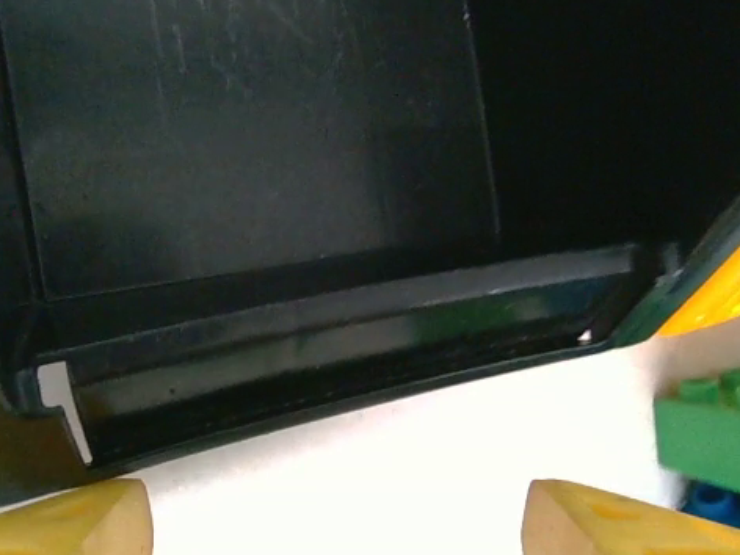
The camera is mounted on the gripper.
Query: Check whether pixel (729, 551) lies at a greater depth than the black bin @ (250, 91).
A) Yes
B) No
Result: B)
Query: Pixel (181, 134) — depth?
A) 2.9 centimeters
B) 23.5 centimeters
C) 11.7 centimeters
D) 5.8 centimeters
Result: C)
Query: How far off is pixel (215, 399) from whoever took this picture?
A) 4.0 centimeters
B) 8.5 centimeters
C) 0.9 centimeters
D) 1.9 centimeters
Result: B)
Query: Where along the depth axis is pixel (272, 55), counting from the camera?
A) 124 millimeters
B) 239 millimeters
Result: A)
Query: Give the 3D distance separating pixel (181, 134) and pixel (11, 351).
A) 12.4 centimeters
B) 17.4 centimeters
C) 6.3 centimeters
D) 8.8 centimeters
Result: C)
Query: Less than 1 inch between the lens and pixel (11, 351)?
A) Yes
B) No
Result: B)
